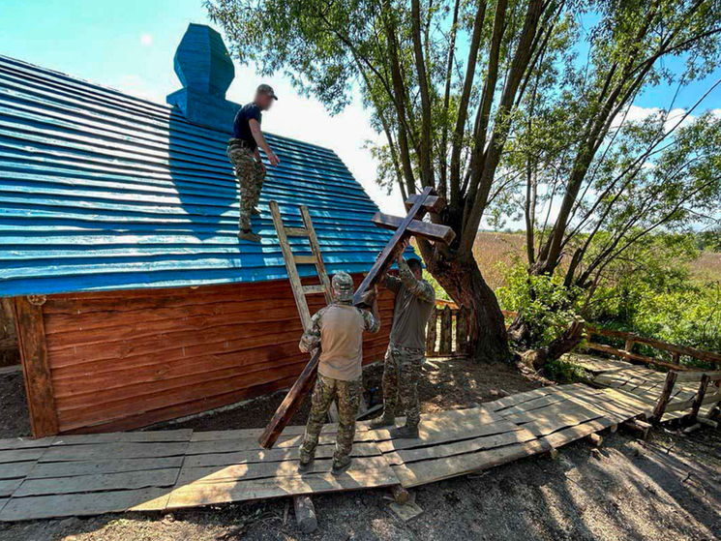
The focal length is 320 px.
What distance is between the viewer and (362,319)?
11.4 ft

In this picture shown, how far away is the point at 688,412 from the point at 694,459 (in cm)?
168

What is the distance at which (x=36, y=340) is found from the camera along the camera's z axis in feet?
12.8

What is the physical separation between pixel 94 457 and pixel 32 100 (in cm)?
564

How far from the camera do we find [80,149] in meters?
5.05

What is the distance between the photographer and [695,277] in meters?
13.6

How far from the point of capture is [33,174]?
429 centimetres

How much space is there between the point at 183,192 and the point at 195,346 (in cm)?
262

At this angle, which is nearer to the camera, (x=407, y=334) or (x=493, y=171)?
(x=407, y=334)

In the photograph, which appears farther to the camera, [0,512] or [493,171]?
[493,171]

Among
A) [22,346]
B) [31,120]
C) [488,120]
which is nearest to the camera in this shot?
[22,346]

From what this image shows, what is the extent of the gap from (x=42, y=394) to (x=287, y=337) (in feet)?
11.0

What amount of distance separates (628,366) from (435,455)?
935 centimetres

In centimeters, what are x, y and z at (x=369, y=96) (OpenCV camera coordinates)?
(25, -497, 914)

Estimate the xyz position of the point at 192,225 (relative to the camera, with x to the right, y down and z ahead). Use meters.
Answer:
(-2.68, -0.72, 5.09)

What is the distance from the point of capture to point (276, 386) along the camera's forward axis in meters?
6.03

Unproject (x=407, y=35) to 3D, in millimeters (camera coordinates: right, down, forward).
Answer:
(1102, -5473, 7453)

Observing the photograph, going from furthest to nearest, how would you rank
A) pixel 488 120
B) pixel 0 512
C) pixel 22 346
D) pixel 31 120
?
1. pixel 488 120
2. pixel 31 120
3. pixel 22 346
4. pixel 0 512

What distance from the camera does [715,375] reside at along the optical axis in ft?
21.8

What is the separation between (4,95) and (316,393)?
22.0ft

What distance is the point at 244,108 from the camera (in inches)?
198

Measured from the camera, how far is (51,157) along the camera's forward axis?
4.68 meters

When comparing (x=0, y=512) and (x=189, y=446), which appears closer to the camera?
(x=0, y=512)
